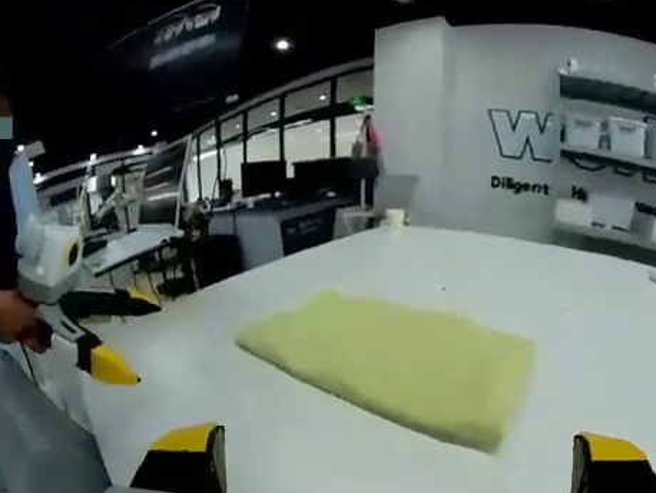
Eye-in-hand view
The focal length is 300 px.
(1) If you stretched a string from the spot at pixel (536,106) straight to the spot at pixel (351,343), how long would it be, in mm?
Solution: That's roughly 2695 mm.
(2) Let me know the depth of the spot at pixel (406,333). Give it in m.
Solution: Its depth is about 0.388 m.
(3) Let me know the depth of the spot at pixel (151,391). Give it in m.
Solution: The spot at pixel (151,391) sits about 0.313 m away.
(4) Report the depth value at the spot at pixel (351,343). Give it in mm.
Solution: Maybe 378 mm.
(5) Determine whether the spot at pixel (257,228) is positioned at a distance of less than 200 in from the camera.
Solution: yes
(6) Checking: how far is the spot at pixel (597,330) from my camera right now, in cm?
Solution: Looks like 31.9 cm.
